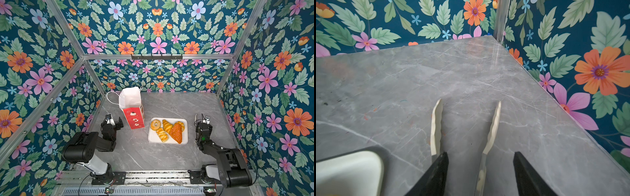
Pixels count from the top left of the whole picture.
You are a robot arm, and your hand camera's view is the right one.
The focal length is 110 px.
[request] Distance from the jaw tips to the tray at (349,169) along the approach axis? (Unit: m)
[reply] About 0.032 metres, forward only.
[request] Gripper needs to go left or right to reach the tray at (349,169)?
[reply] I'm going with left.
